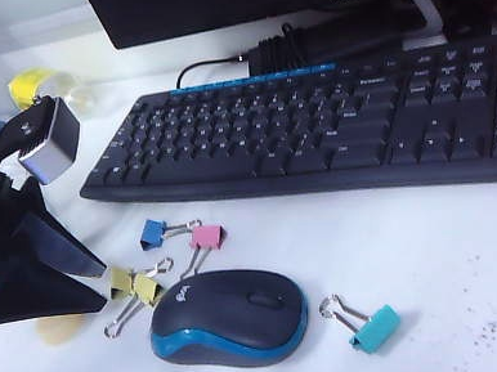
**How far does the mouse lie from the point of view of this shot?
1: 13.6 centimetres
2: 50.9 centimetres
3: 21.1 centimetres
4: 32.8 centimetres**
4

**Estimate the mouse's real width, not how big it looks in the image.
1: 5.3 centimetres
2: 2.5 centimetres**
1

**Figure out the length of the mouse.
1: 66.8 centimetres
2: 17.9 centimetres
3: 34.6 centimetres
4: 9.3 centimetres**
4

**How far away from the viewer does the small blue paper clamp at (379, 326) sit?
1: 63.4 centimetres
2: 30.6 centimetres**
2

